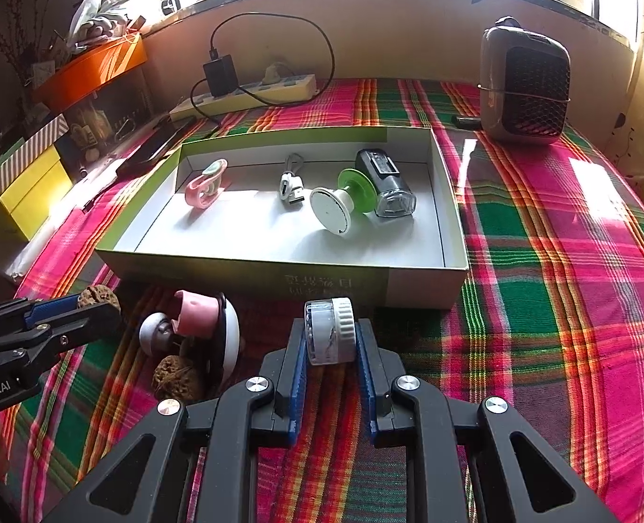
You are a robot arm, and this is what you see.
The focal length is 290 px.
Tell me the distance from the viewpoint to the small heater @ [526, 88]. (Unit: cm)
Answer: about 19.7 cm
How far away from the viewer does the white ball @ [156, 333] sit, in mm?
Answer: about 137 mm
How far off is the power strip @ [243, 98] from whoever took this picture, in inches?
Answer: about 15.4 in
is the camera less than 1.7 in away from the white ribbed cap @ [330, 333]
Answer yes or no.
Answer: no
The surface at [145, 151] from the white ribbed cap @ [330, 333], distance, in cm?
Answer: about 39.1 cm
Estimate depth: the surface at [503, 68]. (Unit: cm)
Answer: about 19.3 cm
